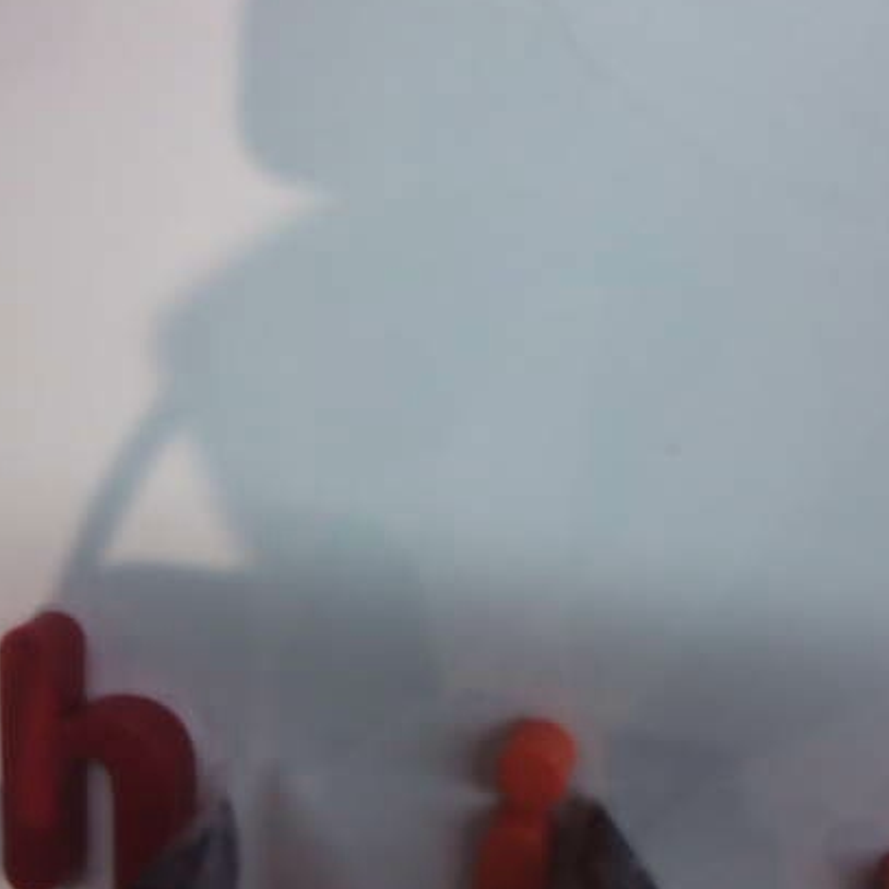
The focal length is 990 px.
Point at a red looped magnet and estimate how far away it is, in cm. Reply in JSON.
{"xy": [55, 732], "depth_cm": 10.1}
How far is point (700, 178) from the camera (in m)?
0.088
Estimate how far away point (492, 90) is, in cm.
9.0
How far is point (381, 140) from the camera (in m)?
0.093
